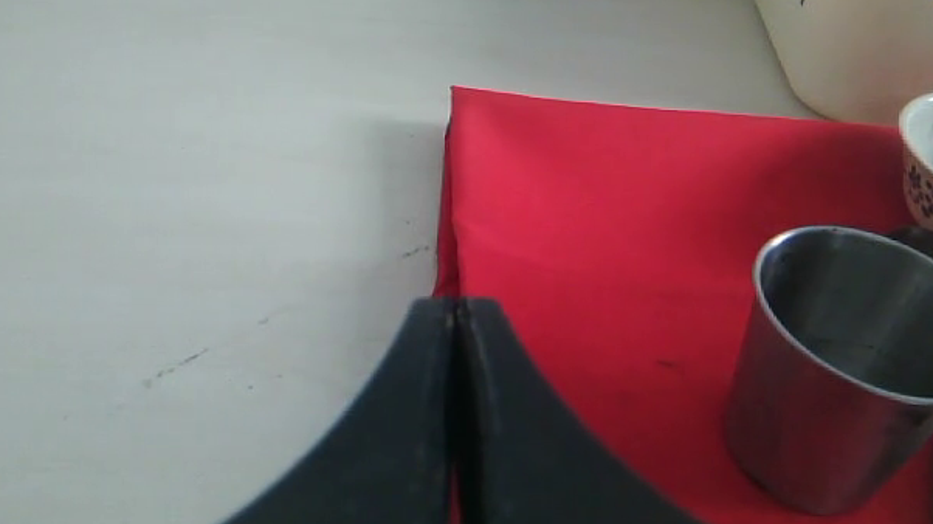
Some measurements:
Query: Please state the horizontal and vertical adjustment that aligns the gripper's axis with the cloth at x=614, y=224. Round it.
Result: right by 8 cm, down by 10 cm
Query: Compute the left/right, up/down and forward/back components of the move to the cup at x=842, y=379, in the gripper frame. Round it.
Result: right by 11 cm, down by 7 cm, forward by 9 cm
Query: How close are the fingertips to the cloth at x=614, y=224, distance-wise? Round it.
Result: 28 cm
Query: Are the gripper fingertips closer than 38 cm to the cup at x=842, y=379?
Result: yes
